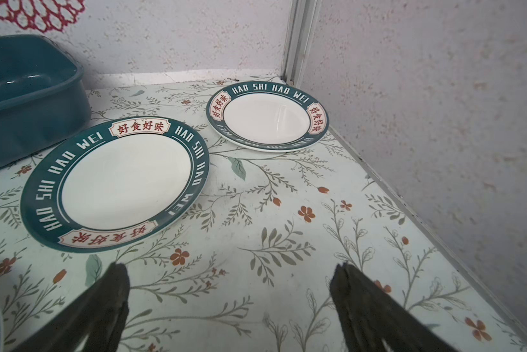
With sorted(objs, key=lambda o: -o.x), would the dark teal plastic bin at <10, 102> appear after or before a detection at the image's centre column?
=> after
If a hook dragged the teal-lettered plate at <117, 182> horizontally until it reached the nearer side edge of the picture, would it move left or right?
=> left
